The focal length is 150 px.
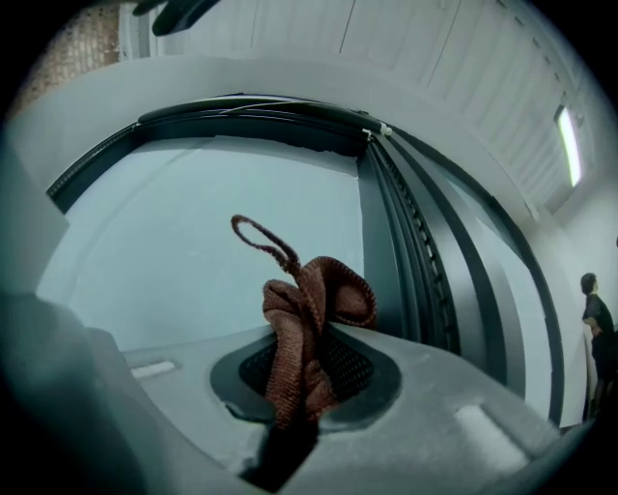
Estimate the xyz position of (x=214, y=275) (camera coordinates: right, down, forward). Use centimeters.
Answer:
(-9.2, 2.8, 12.6)

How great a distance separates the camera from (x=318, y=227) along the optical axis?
0.609 feet

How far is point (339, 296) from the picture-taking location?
91 mm

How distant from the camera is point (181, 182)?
0.20m

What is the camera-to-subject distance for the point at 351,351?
0.218ft

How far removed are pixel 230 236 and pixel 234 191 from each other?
8.6cm

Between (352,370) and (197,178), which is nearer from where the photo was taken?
(352,370)

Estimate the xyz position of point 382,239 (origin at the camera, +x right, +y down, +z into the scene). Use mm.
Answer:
(74, -7, 140)

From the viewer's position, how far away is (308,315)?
0.275 feet

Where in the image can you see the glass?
(192, 232)

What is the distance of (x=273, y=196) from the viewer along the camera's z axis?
20.7 centimetres

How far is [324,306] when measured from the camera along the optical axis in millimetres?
88

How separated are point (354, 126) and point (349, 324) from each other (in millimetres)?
389

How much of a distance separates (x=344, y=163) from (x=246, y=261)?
12.48 inches

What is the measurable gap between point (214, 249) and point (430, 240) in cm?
19.7

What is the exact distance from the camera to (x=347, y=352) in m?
0.07

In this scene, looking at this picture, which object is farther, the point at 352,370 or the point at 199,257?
the point at 199,257

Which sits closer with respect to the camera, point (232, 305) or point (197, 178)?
point (232, 305)

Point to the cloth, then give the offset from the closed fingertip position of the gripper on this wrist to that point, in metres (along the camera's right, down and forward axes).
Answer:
(303,333), offset (0.003, 0.000, -0.024)
